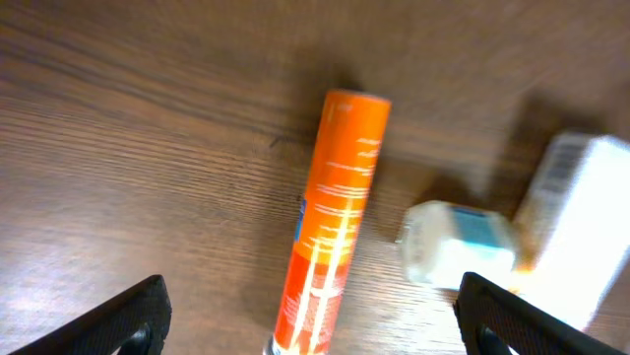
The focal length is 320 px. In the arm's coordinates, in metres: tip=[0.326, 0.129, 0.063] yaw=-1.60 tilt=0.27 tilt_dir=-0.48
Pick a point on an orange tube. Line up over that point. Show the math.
Orange tube: at (355, 112)
Going straight down, the gripper lands at: (301, 226)
Error right in the picture ≈ 0.023 m
Error up in the picture ≈ 0.051 m
Picture right, in the arm's axes = (cos(yaw), sin(yaw)) = (cos(-1.60), sin(-1.60)) = (-0.029, -1.000)
Picture up, in the arm's axes = (-sin(yaw), cos(yaw)) = (1.000, -0.029)
Move = error right · picture right + error up · picture up = 0.023 · (-0.029, -1.000) + 0.051 · (1.000, -0.029) = (0.050, -0.024) m
Target = tip + move = (0.326, 0.129) + (0.050, -0.024) = (0.376, 0.105) m
Length of the move = √(0.050² + (-0.024)²) = 0.055 m
Lined up before moving (within 0.02 m)? 0.055 ≥ 0.02, so no
